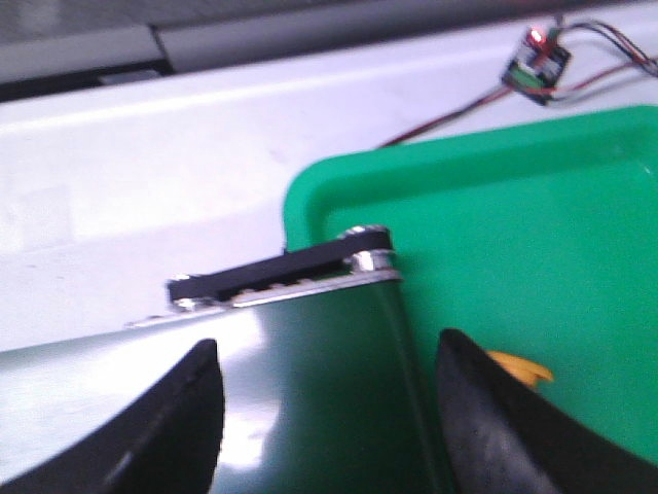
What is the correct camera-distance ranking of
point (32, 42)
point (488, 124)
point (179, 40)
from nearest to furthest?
point (32, 42), point (179, 40), point (488, 124)

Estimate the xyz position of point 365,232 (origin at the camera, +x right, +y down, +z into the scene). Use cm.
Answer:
(1.7, -0.2, 26.2)

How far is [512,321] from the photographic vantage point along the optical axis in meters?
0.314

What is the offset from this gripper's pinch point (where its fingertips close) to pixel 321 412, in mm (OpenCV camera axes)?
(-6, 48, 111)

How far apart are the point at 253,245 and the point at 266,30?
0.151 m

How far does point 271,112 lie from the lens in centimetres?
37.2

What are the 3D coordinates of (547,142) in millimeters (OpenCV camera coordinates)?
(138, -60, 326)

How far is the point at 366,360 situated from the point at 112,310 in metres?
0.170

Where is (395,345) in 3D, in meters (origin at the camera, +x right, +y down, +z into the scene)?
(0.030, 0.052, 0.239)

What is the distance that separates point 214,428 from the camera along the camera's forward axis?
0.343 ft

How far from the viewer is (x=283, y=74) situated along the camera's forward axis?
15.11 inches

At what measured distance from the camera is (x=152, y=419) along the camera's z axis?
0.079 meters

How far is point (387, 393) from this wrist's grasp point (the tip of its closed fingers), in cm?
12.3

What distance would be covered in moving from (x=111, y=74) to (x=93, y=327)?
0.178 meters

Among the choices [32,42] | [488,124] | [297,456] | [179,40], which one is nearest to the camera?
[297,456]

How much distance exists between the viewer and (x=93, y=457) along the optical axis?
0.069 m

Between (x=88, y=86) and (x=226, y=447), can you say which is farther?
(x=88, y=86)

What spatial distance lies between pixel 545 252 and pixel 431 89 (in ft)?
0.476

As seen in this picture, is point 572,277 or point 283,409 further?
point 572,277

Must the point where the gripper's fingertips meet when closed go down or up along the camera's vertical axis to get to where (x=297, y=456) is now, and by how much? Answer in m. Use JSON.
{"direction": "down", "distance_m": 0.065}

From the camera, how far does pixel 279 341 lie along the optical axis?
239 mm

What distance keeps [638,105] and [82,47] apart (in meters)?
0.360

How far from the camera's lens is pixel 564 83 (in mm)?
370

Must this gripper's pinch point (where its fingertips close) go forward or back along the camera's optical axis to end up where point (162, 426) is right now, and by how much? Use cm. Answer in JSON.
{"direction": "back", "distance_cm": 3.9}

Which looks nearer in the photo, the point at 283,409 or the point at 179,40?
the point at 283,409

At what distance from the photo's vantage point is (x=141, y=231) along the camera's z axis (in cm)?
33.5

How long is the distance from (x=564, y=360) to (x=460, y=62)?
8.93 inches
